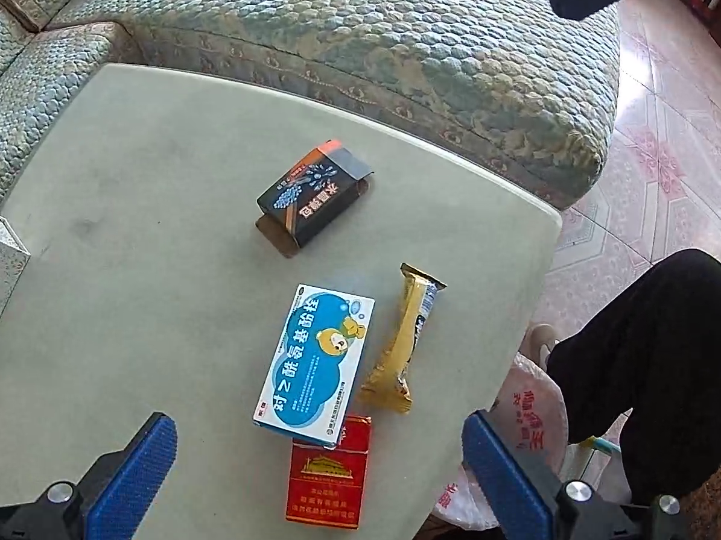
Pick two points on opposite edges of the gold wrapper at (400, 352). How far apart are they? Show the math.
Real size: about 10.7 cm
Opposite edges: (382, 408), (426, 273)
Size in pixels = sqrt((426 - 382)^2 + (408 - 273)^2) = 142 px
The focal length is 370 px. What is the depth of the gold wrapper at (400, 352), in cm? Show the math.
Depth = focal length * real size / size in pixels = 370 * 10.7 / 142 = 27.9 cm
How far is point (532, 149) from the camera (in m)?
0.413
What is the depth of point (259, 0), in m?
0.480
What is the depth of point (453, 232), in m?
0.301
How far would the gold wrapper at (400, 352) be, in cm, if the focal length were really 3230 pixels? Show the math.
Depth = focal length * real size / size in pixels = 3230 * 10.7 / 142 = 243.4 cm
